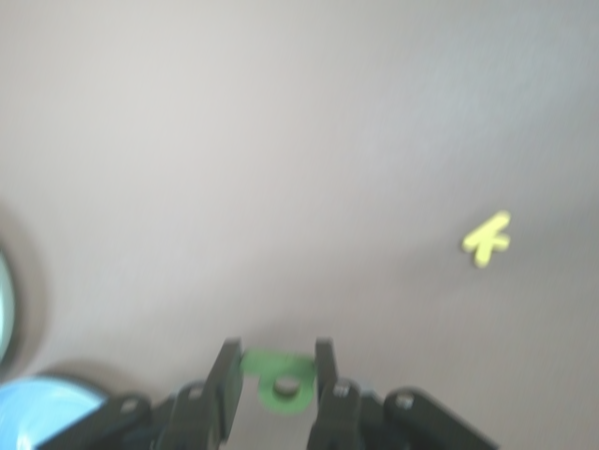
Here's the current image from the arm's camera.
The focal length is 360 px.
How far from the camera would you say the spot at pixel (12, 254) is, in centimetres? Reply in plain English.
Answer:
32.9 centimeters from the camera.
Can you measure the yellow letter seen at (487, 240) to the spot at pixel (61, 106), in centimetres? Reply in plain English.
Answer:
Somewhere around 35.7 centimeters.
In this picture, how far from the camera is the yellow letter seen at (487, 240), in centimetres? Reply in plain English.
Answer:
Depth: 24.4 centimeters.
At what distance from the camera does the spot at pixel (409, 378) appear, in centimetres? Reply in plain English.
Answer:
26.8 centimeters or so.
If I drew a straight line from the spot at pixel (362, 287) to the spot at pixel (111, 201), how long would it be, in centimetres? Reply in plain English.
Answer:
Approximately 21.9 centimeters.
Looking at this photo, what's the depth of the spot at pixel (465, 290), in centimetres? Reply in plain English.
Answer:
I'd say 25.6 centimeters.
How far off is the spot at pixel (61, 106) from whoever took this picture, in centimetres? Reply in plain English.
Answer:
30.9 centimeters, roughly.
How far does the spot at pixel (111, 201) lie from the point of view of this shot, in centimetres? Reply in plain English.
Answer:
Close to 30.6 centimeters.
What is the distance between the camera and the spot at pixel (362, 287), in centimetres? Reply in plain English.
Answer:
About 27.0 centimeters.
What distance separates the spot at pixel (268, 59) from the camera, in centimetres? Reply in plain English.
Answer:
Somewhere near 27.2 centimeters.
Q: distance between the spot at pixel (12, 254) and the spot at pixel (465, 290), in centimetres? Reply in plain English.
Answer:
They're about 38.9 centimeters apart.
